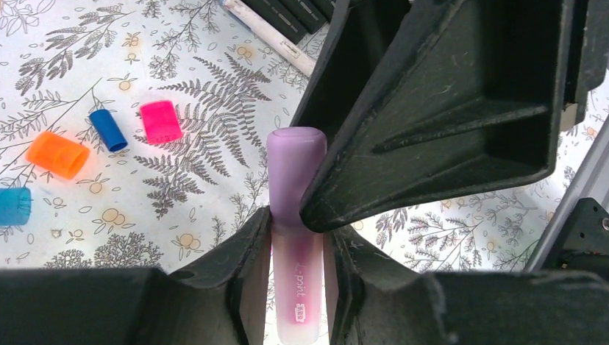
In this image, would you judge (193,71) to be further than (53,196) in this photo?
Yes

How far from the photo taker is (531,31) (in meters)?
0.082

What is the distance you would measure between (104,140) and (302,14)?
211 mm

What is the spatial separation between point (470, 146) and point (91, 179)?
262mm

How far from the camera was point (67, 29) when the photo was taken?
263 millimetres

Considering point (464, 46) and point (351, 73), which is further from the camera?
point (351, 73)

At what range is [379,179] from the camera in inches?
4.04

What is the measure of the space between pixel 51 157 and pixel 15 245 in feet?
0.218

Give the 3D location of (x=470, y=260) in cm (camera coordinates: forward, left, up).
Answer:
(31.4, -16.6, -8.9)

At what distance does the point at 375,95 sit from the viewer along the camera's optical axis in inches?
3.51

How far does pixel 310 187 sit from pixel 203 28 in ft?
0.824

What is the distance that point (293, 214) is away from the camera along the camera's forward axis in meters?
0.129

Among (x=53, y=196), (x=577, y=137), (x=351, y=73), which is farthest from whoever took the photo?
(x=577, y=137)

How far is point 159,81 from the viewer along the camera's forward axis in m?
0.273

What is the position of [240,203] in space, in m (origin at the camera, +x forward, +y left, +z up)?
(0.269, 0.054, -0.026)

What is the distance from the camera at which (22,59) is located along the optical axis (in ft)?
0.819

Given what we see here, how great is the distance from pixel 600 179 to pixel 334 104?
0.429 metres

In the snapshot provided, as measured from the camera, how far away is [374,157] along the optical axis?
0.322 ft

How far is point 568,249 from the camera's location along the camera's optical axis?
1.096 feet

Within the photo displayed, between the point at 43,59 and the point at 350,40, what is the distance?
0.869ft

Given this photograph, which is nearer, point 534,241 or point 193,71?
point 193,71

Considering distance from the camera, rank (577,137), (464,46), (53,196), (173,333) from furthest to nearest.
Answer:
(577,137), (53,196), (464,46), (173,333)

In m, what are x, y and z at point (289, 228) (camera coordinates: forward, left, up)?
(0.132, 0.006, -0.023)
